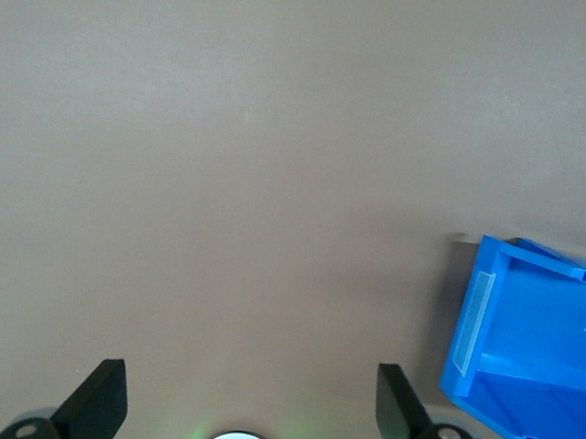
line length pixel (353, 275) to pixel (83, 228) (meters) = 0.42
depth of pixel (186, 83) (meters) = 0.60
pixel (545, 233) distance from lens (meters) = 0.63
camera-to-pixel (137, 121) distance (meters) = 0.62
